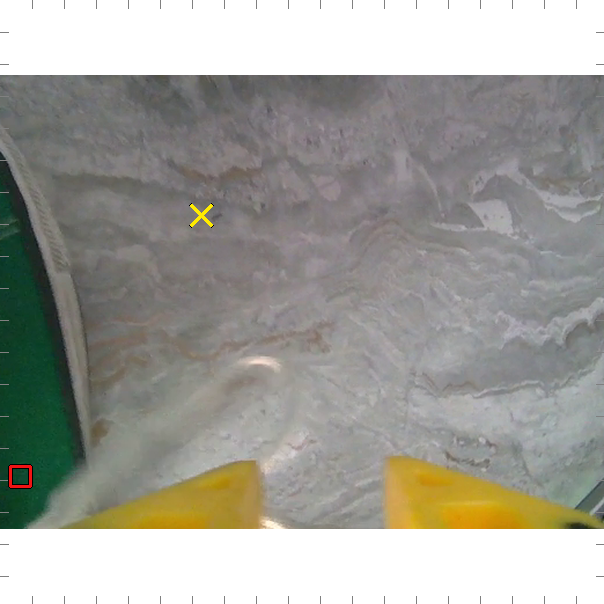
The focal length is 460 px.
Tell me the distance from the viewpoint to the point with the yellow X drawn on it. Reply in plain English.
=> That's 189 millimeters.
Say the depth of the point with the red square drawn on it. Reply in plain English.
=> Roughly 133 millimeters.
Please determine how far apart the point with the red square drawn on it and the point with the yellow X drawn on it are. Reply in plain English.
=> It comes to 111 millimeters.
